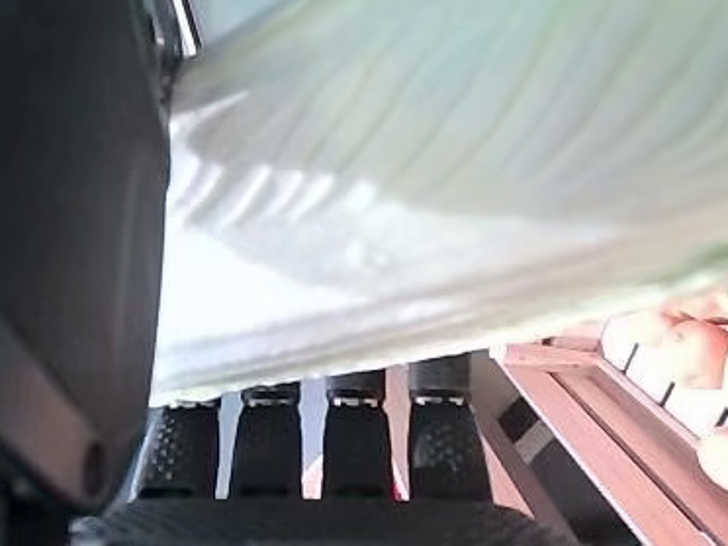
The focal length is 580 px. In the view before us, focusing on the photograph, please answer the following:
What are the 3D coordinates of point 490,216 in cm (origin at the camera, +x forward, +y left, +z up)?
(9.6, -1.9, 0.9)

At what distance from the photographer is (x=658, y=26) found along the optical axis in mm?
97

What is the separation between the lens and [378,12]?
94 mm

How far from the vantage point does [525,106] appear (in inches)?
3.76

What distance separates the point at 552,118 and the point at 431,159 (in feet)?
0.063

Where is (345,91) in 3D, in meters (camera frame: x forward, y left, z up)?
(0.093, 0.003, 0.028)

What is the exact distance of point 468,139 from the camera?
0.095m

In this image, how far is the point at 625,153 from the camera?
0.097m

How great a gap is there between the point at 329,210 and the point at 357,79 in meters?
0.020

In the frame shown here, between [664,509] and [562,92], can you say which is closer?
[562,92]

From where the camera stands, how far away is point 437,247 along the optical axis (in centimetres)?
9.6

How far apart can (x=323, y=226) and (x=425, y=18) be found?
35mm

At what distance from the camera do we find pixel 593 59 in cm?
9.6

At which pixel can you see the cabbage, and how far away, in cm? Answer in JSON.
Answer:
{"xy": [543, 112], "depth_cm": 9.6}

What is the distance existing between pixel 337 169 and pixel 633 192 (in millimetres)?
46

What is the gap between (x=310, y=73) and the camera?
93 mm
